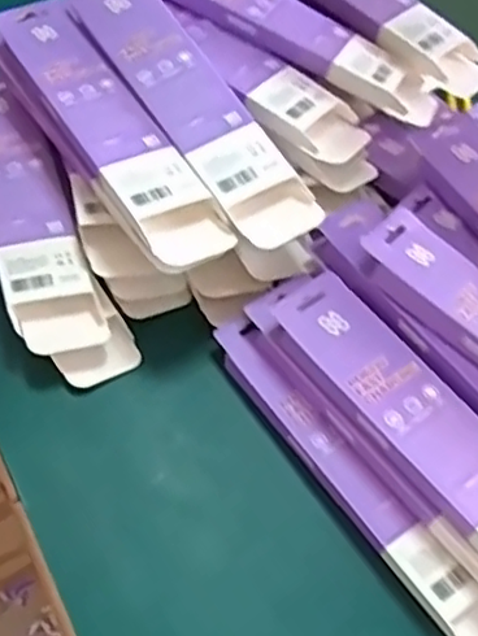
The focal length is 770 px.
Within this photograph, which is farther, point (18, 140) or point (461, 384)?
point (18, 140)

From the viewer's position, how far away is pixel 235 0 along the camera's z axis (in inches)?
20.36

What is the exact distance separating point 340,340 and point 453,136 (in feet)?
0.552

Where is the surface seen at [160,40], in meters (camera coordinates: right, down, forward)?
(-0.050, -0.175, 0.478)

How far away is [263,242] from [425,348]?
108mm

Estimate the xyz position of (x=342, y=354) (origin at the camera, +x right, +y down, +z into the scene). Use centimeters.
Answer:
(5.6, 2.0, 42.9)

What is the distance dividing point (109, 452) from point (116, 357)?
0.056 metres

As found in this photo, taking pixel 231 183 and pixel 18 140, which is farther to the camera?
pixel 18 140

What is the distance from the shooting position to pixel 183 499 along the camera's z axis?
0.441 m

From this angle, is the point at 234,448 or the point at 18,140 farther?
the point at 18,140

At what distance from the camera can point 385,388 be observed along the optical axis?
420 millimetres

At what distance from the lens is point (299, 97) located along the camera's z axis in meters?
0.496

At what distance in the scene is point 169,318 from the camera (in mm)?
486

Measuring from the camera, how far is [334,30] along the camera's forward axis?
1.754 feet

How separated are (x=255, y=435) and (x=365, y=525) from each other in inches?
3.06

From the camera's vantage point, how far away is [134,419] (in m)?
0.451

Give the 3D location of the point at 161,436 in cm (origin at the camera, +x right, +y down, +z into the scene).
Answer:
(-4.6, 7.0, 45.0)

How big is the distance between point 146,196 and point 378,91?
186 mm

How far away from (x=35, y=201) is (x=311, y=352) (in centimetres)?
19.7

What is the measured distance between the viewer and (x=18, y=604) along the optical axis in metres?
1.055

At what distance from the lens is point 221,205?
0.433m
